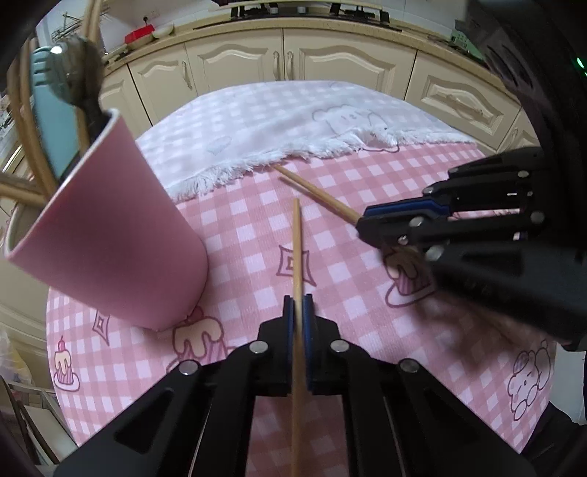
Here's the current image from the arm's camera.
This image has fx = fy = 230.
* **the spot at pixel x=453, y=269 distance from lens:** 6.8 centimetres.
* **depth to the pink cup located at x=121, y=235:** 6.5 centimetres.
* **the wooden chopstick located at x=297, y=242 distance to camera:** 14.6 centimetres.
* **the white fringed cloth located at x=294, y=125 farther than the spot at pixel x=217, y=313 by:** 8.3 centimetres.
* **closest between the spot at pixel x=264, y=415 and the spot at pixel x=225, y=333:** The spot at pixel x=264, y=415.
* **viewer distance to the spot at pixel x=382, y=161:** 19.1 centimetres.
